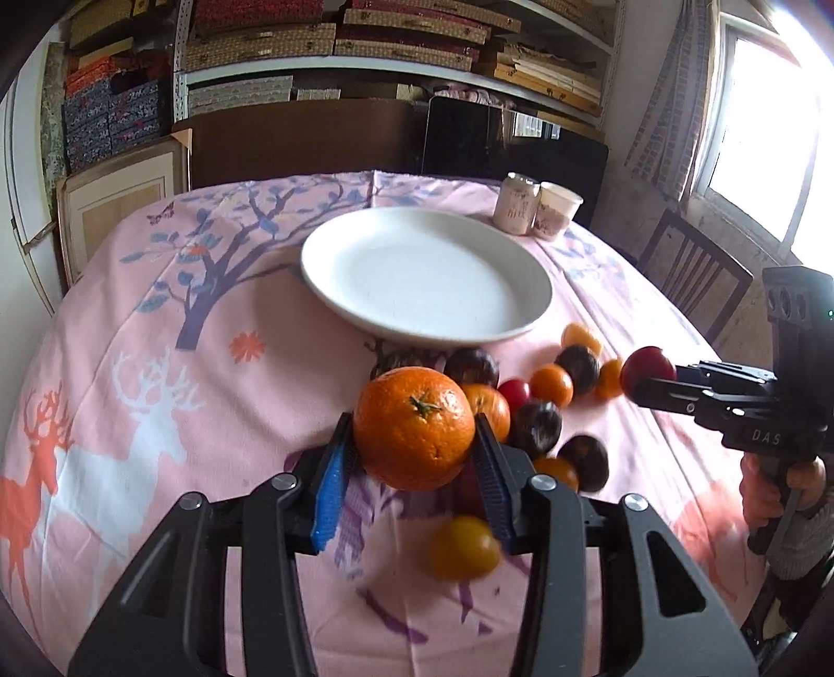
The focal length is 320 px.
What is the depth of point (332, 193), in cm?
48.3
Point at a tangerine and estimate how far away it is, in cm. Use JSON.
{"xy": [415, 427], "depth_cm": 9.6}
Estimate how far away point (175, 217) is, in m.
0.391
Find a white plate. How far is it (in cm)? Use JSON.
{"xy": [426, 276], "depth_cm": 33.7}
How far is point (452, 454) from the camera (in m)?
0.098
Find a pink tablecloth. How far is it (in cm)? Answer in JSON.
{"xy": [157, 313], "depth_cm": 24.4}
